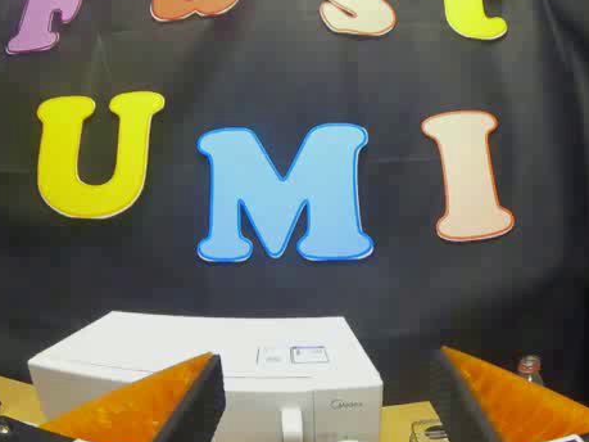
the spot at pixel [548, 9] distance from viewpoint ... 82.3 centimetres
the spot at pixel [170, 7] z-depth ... 87.5 centimetres
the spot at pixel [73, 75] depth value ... 85.1 centimetres
